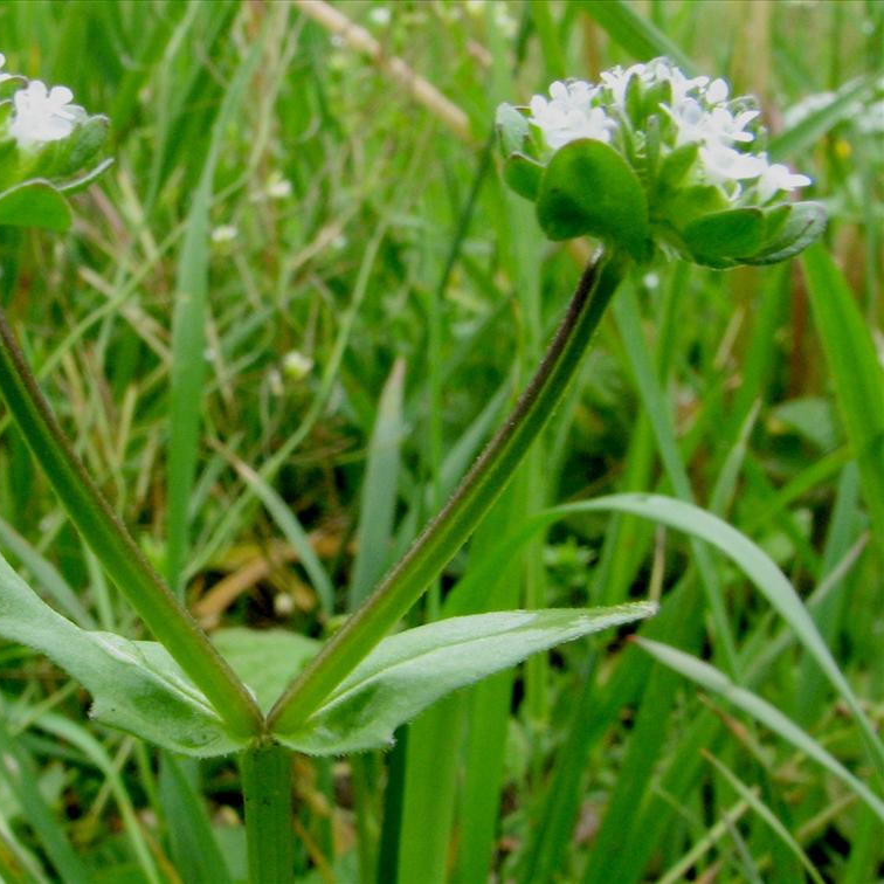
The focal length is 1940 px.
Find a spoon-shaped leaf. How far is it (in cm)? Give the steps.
Location: (440, 671)
Endpoints: (278, 739), (648, 602)
Apparent size = sqrt((648 - 278)^2 + (739 - 602)^2) = 395 px
Real size: about 1.4 cm
Depth = focal length * real size / apparent size = 1940 * 1.4 / 395 = 6.9 cm
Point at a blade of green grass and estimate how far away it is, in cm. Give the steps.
Location: (194, 336)
Endpoints: (171, 585), (256, 43)
Apparent size = sqrt((256 - 171)^2 + (585 - 43)^2) = 549 px
Real size: about 2.8 cm
Depth = focal length * real size / apparent size = 1940 * 2.8 / 549 = 9.9 cm
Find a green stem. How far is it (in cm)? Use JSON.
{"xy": [87, 491], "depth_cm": 6.6}
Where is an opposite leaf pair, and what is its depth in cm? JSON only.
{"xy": [188, 713], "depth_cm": 7.1}
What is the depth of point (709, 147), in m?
0.065
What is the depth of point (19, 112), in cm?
6.6
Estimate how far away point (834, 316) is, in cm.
9.3
